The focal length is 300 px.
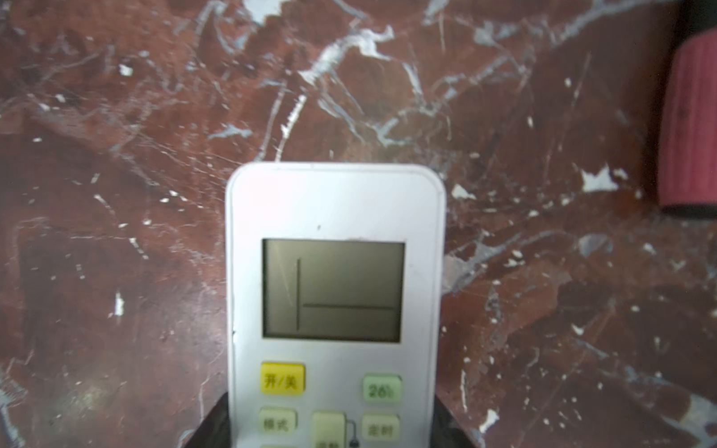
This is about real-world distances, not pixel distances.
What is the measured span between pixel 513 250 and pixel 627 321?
0.048m

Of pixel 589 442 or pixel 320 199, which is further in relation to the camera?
pixel 589 442

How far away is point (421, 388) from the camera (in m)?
0.079

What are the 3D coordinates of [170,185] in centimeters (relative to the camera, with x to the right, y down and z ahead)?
(-9.4, -1.8, 14.1)

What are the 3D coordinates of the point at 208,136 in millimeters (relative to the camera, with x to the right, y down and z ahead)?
(-73, -39, 140)

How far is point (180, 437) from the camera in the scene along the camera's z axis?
142 millimetres

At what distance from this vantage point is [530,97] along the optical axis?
0.131 meters

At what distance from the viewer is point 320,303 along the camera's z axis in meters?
0.076

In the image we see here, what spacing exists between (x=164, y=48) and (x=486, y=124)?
0.506ft

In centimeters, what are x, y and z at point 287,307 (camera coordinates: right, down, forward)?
(-1.9, 2.0, 7.6)

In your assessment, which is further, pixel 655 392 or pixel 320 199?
pixel 655 392

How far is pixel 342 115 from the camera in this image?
136 mm

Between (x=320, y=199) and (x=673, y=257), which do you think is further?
(x=673, y=257)

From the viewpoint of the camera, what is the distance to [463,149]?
13.2cm

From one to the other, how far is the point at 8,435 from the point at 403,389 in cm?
23.9

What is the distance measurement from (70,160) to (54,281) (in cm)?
6.3

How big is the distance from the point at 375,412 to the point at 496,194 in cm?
9.3

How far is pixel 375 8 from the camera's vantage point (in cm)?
13.5

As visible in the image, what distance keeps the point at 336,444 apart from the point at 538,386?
0.095 meters

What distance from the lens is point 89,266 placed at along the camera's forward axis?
145mm

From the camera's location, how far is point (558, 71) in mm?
130
